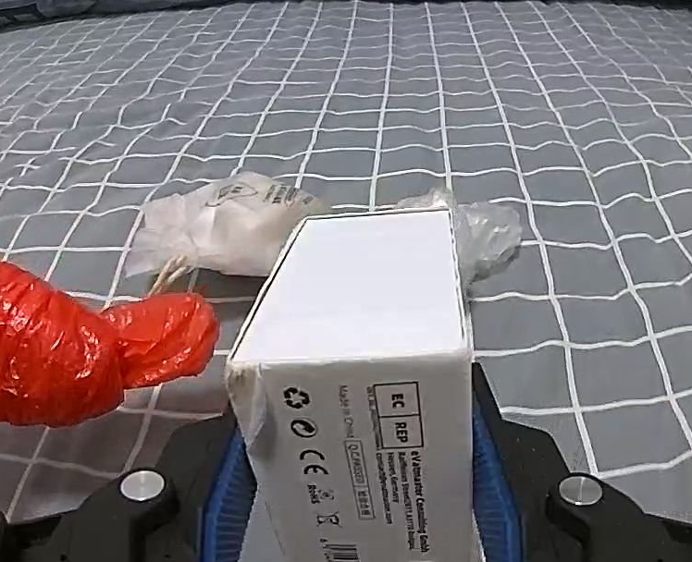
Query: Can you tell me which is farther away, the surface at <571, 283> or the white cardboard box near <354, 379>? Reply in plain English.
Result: Comparing the white cardboard box near <354, 379> and the surface at <571, 283>, the more distant object is the surface at <571, 283>.
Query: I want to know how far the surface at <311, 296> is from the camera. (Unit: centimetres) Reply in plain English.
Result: The camera sees the surface at <311, 296> at a depth of 11 centimetres.
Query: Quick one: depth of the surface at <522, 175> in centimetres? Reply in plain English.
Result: Seen from the camera, the surface at <522, 175> lies at a depth of 37 centimetres.
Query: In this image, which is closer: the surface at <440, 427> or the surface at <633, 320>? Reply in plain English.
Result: From the camera's viewpoint, the closer of the surface at <440, 427> and the surface at <633, 320> is the surface at <440, 427>.
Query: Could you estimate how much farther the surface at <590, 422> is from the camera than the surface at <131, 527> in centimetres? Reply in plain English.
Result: Subtracting the depth of the surface at <131, 527> from that of the surface at <590, 422> gives 16 centimetres.
